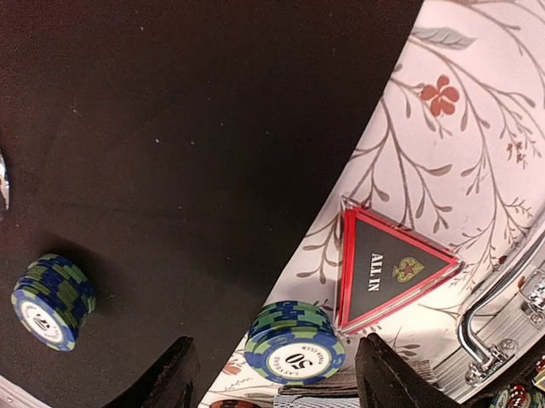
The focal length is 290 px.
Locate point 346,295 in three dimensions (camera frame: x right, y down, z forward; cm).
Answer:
(3.0, 3.8, 11.2)

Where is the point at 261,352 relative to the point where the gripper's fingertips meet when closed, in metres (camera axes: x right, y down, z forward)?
(-0.006, 0.009, 0.014)

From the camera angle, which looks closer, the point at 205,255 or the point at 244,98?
the point at 244,98

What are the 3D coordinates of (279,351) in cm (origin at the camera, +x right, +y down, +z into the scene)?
(0.2, 6.0, 10.7)

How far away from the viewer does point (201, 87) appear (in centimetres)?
8.7

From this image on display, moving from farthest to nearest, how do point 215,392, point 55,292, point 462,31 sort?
1. point 215,392
2. point 55,292
3. point 462,31

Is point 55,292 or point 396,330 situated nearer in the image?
point 55,292

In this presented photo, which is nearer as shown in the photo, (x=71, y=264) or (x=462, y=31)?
(x=462, y=31)

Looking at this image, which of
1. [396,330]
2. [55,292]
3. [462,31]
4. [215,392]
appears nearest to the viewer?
[462,31]

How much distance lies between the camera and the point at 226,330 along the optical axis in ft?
0.414

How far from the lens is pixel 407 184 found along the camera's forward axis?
0.100 meters

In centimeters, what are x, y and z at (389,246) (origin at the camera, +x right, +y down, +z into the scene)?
(4.4, 1.7, 10.3)

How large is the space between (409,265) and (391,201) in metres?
0.028

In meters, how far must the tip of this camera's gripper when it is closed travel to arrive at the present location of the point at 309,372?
0.033

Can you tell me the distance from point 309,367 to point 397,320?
51 mm

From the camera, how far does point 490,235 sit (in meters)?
0.109

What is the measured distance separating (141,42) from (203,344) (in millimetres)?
135

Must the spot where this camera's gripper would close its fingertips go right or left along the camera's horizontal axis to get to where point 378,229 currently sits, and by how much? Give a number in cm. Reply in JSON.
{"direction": "right", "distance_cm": 3.7}

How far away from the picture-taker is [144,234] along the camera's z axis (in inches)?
4.21

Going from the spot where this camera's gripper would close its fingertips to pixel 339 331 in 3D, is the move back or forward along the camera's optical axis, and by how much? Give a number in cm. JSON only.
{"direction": "forward", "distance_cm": 2.9}

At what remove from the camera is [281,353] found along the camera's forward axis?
4.21 inches

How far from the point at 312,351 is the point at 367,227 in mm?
55

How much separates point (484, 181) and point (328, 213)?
7.0 centimetres

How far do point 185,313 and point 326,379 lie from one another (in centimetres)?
7.5

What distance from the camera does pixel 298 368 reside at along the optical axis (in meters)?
0.111

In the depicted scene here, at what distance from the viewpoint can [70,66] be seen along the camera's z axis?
81 mm

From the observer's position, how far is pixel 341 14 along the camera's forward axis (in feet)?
0.253
